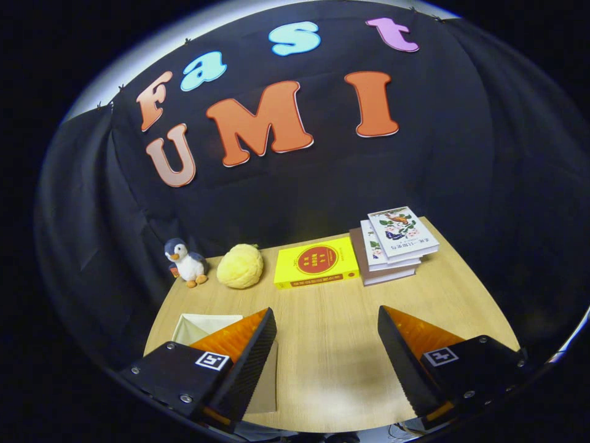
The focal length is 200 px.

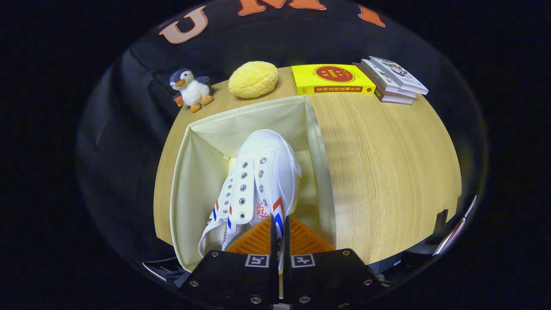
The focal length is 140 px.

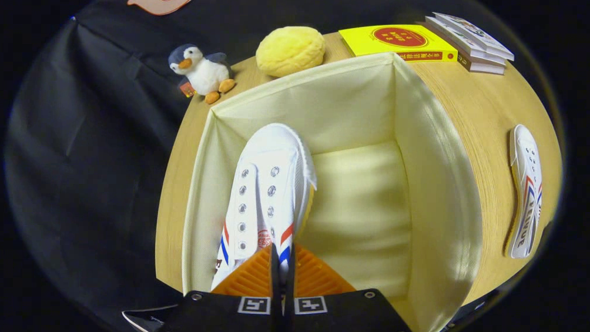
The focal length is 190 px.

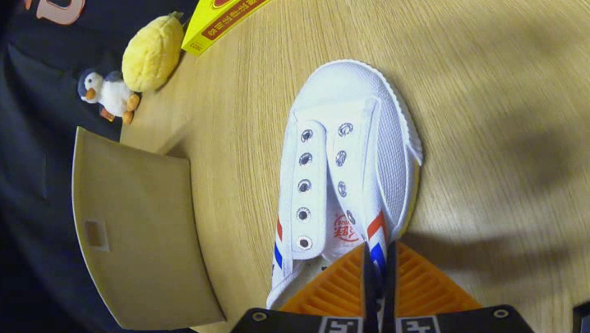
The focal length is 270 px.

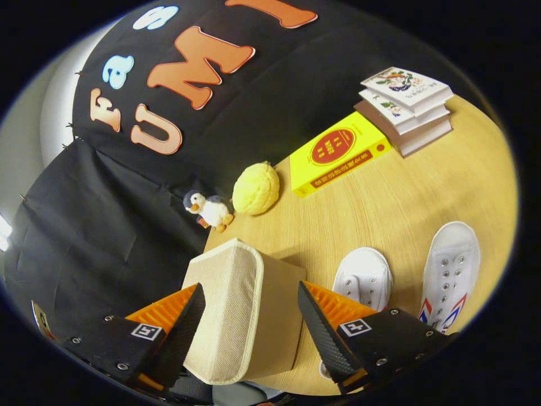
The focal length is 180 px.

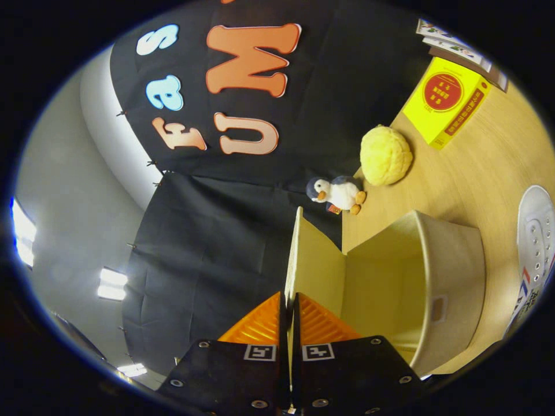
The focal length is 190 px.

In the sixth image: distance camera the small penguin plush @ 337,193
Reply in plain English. Measured from the camera, the small penguin plush @ 337,193 is 65.3 centimeters away.
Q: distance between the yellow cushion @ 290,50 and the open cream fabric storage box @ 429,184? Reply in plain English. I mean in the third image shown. In the real scene, the yellow cushion @ 290,50 and the open cream fabric storage box @ 429,184 are separated by 36.4 centimeters, point to point.
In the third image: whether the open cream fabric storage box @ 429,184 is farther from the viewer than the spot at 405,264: no
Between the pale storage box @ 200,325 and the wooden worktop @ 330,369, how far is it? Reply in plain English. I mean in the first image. Taking depth into account, the wooden worktop @ 330,369 and the pale storage box @ 200,325 are 31.7 centimeters apart.
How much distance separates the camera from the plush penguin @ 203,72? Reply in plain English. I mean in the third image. The plush penguin @ 203,72 sits 42.6 centimeters from the camera.
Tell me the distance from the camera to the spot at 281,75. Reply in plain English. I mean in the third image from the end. The spot at 281,75 is at a depth of 27.2 centimeters.
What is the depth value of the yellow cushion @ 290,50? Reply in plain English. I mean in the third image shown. Relative to the camera, the yellow cushion @ 290,50 sits at a depth of 32.5 centimeters.
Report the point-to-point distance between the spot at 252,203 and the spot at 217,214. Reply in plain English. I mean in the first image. The segment joining the spot at 252,203 and the spot at 217,214 has a length of 20.5 centimeters.
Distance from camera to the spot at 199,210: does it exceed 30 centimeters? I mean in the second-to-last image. yes
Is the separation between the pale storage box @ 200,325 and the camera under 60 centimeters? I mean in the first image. yes
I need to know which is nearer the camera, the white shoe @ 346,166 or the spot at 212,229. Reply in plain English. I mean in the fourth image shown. Checking the white shoe @ 346,166 against the spot at 212,229, the one with less depth is the white shoe @ 346,166.
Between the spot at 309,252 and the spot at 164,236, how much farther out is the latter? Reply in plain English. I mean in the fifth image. The additional distance from the camera to the spot at 164,236, beyond the spot at 309,252, is 62.1 centimeters.
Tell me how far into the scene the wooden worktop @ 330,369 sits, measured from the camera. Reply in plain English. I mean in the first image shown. The z-distance from the camera to the wooden worktop @ 330,369 is 32.1 centimeters.
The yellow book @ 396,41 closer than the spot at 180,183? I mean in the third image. yes
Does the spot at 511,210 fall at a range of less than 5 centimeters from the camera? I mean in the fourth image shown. no
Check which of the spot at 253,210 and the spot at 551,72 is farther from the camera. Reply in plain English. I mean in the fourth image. Of the two, the spot at 253,210 and the spot at 551,72, the farther is the spot at 253,210.
